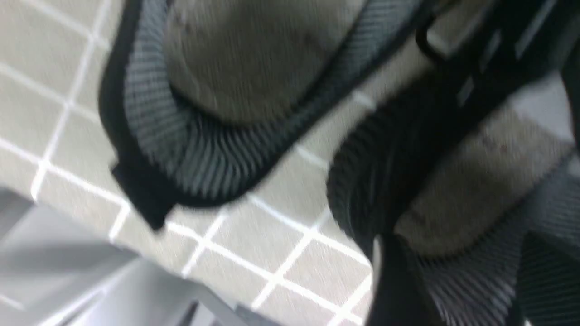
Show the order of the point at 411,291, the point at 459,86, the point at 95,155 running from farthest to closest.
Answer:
1. the point at 95,155
2. the point at 459,86
3. the point at 411,291

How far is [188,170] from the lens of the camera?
0.422ft

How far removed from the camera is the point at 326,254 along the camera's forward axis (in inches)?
9.45

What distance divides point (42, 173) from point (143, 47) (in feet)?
0.505

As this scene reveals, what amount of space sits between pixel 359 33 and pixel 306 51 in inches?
1.00

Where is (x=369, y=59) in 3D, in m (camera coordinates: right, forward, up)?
(0.033, 0.193, 0.052)

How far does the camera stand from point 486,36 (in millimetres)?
189

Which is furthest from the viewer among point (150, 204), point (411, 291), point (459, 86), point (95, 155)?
point (95, 155)

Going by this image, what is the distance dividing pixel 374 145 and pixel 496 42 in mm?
72

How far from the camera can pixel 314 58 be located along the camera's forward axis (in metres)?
0.195

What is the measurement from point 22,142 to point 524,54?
10.06 inches

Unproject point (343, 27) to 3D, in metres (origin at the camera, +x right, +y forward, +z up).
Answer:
(0.021, 0.190, 0.066)

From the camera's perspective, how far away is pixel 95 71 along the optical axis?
0.206 metres

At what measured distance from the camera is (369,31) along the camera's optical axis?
0.189 metres

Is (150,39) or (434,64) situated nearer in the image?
(150,39)

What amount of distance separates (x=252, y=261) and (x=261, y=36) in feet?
0.421

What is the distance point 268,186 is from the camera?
22.5cm

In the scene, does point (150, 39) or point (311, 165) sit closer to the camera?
point (150, 39)

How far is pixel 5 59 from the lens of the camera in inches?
8.13

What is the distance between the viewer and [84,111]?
0.701 ft

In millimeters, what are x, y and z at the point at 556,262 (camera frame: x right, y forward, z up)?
(56, 90, -20)

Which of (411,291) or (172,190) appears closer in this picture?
(411,291)
